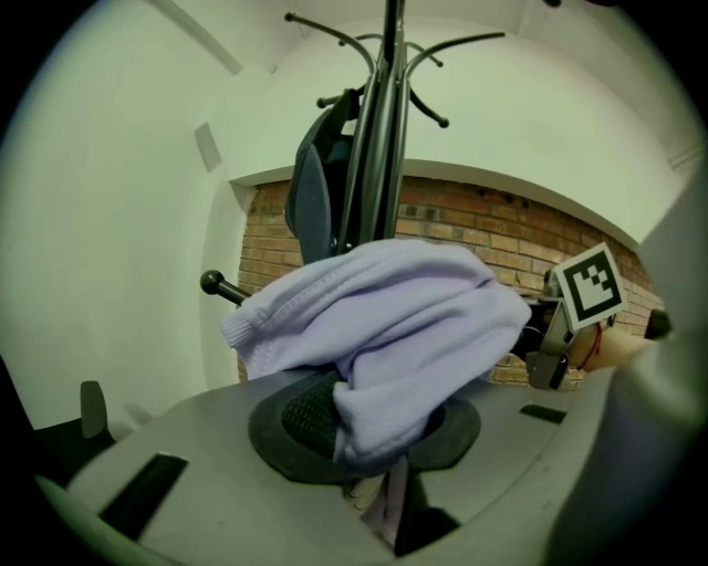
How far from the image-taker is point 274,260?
0.705 metres

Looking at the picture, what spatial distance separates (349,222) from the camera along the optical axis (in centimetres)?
14.0

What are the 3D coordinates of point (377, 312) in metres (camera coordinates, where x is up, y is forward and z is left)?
(-0.016, 0.086, -0.012)

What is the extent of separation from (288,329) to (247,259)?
2.781 feet

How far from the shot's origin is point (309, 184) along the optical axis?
0.437 ft

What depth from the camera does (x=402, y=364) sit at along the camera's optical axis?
0.078 meters

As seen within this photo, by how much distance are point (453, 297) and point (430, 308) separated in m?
0.015

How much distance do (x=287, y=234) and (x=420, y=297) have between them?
28.40 inches

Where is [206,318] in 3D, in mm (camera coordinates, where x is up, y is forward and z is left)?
(-180, 629, 711)

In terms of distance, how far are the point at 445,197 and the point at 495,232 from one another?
21.3 centimetres

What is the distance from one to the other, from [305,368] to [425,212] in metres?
0.594

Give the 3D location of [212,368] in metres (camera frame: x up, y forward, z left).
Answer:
(-0.453, 0.647, 0.737)

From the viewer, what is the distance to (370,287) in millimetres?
92

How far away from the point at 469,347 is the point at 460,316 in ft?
0.055

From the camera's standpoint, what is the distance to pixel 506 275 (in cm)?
45.5

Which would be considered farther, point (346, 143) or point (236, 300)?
point (346, 143)

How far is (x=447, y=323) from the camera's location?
80mm

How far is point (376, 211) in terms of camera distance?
14.0 centimetres

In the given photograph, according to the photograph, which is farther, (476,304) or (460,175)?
(460,175)

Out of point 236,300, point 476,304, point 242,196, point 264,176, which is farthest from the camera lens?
point 242,196

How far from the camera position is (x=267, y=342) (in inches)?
3.77

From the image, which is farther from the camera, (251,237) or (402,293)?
(251,237)

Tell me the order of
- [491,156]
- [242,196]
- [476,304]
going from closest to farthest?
[476,304] < [491,156] < [242,196]
